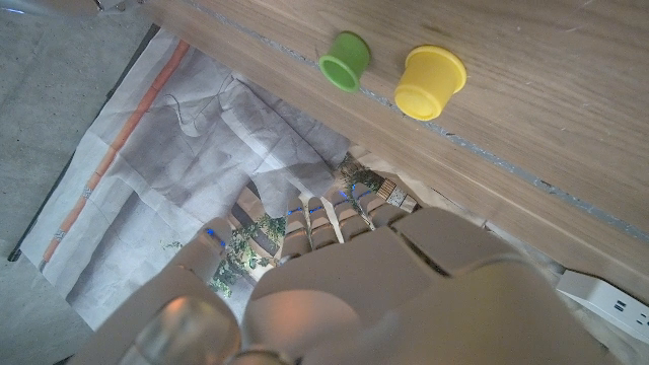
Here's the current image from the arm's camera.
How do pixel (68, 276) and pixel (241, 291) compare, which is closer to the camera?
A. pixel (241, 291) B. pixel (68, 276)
A.
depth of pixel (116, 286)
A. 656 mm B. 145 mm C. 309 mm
A.
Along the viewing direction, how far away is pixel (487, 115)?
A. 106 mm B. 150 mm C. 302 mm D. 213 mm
D.
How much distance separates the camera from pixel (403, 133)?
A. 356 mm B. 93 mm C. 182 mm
A.
